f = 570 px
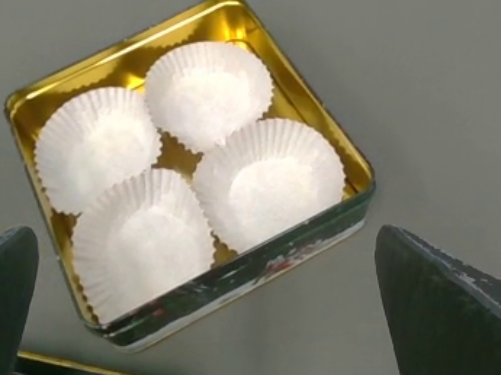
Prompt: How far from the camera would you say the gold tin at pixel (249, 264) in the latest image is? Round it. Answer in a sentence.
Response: That's 30 centimetres.

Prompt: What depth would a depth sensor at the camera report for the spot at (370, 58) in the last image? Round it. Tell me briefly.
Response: About 40 centimetres.

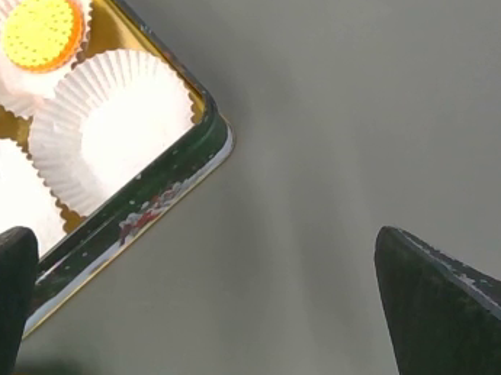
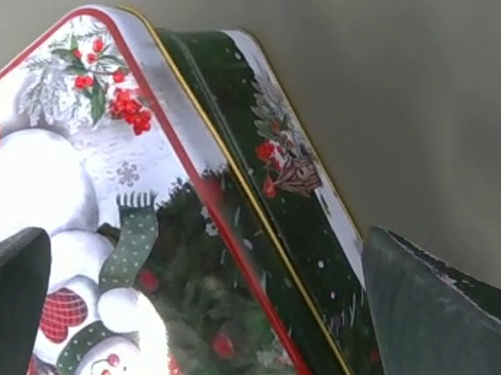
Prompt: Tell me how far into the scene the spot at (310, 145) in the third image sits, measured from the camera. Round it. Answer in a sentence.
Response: Its depth is about 20 centimetres.

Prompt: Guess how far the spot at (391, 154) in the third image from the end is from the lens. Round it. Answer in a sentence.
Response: The camera is 37 centimetres from the spot at (391, 154) in the third image from the end.

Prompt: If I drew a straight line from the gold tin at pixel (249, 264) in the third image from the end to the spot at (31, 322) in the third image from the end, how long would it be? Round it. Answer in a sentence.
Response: They're about 14 centimetres apart.

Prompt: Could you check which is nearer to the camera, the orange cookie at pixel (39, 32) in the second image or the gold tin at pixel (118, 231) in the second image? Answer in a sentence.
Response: Pretty sure it's the gold tin.

